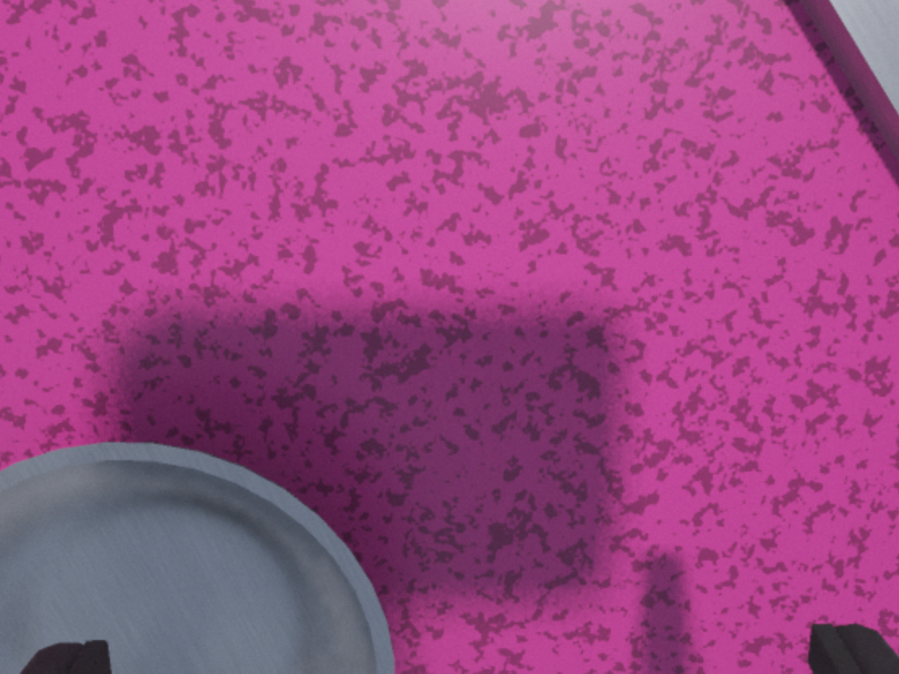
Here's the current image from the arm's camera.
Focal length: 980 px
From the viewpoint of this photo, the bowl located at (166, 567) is 17.8cm away.
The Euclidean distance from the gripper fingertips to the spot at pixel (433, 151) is 8.9cm.
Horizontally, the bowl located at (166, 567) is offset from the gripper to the left.
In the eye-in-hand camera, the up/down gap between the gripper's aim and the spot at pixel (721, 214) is 2.7cm up.
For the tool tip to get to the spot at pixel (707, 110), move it 4.1cm right, 4.4cm up and 8.1cm forward.
